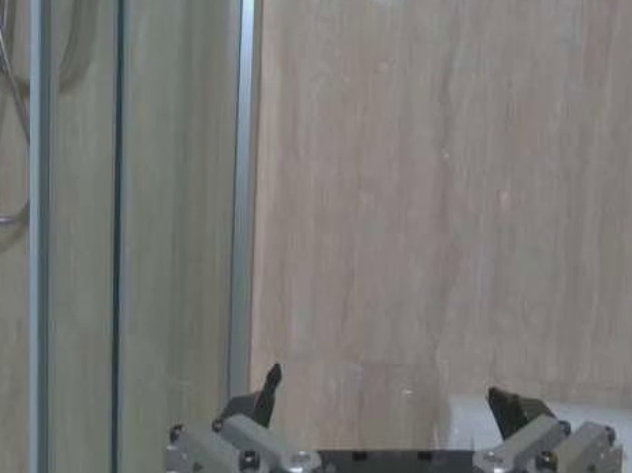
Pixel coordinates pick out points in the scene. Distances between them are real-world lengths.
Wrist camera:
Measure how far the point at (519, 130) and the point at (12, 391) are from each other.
roughly 1061 mm

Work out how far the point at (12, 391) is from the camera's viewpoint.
That's 944 mm.

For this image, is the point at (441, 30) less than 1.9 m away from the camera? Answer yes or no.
yes

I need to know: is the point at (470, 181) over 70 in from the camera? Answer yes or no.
no

